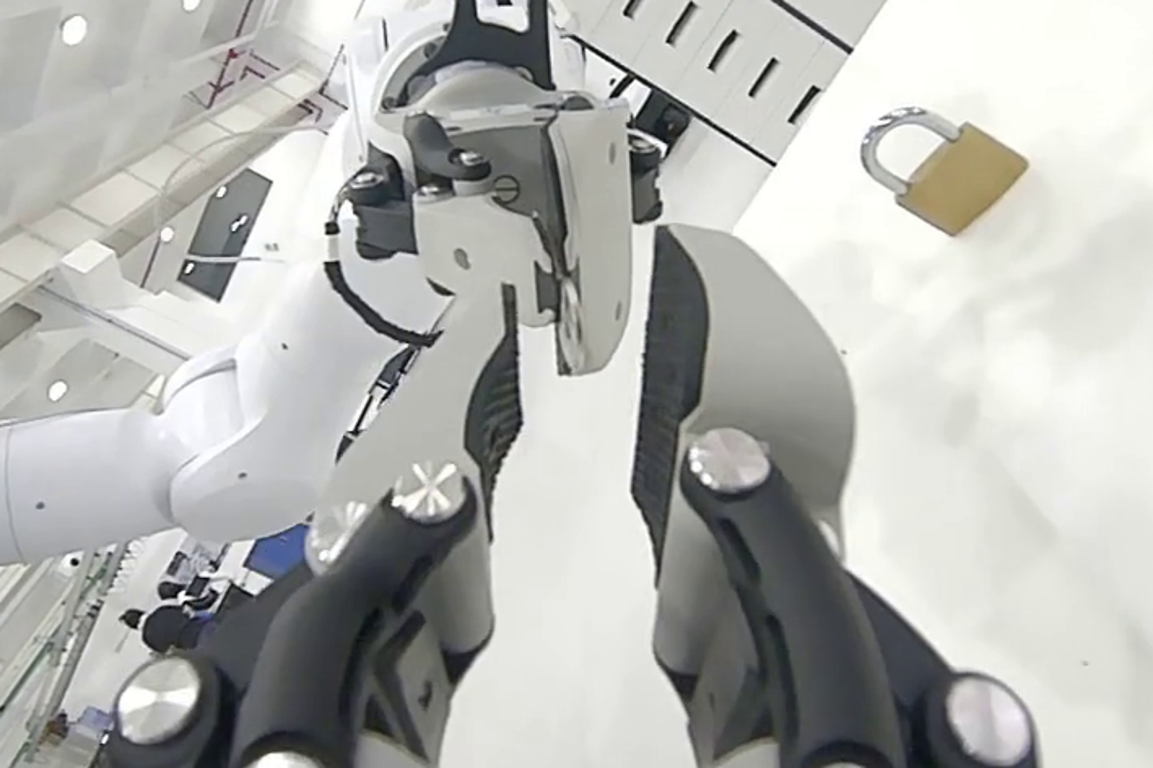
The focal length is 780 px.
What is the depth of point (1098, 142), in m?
0.285
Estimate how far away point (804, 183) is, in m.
0.519
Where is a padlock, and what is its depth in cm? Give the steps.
Position in the image: (970, 168)
Edge pixels: (908, 211), (962, 126)
Size in the image = √((962 - 908)² + (211 - 126)²) = 101 px
True size ≈ 4.1 cm
Distance = focal length × true size / size in the image = 780 × 4.1 / 101 = 31.7 cm
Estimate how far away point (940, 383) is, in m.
0.308
